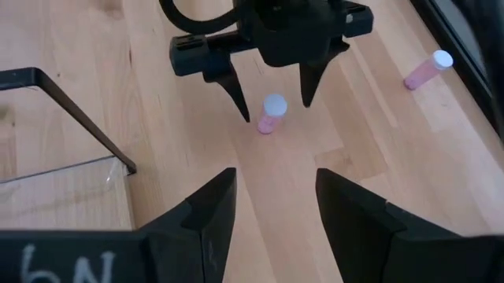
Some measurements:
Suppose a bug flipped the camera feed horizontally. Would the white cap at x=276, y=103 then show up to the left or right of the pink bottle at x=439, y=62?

right

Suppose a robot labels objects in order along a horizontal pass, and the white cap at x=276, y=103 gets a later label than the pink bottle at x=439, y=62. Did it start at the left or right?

right

